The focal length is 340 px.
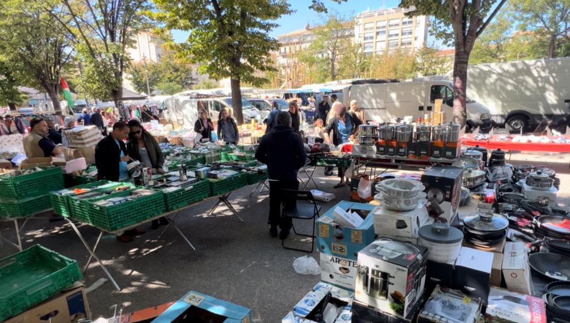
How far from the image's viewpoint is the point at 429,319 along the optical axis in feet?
5.78

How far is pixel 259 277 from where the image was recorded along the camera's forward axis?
391cm

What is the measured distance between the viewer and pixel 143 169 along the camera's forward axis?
459 centimetres

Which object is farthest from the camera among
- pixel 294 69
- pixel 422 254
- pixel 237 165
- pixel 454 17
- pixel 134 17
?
pixel 294 69

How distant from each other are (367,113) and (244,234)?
10.5 meters

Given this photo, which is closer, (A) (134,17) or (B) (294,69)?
(A) (134,17)

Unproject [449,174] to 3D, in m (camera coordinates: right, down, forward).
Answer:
(1.55, 0.13, 3.15)

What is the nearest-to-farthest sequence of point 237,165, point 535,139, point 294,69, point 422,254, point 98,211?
1. point 422,254
2. point 98,211
3. point 237,165
4. point 535,139
5. point 294,69

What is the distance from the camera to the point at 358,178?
18.9 feet

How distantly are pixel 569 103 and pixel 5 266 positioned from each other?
14253 mm

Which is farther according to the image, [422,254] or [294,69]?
[294,69]

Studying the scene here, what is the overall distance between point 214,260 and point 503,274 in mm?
3234

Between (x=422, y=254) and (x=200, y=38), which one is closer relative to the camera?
(x=422, y=254)

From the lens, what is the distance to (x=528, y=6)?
2467cm

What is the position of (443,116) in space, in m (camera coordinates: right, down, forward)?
(5.15, -1.47, 10.97)

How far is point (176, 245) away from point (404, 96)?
1103cm

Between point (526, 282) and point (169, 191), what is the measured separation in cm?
365

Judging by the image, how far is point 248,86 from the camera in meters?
35.5

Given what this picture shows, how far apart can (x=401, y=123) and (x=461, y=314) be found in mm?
5001

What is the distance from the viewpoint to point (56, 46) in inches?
744

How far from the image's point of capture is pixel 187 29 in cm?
964

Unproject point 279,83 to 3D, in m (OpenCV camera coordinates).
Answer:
(-0.84, -12.53, 55.37)

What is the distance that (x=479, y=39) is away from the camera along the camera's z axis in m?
30.6
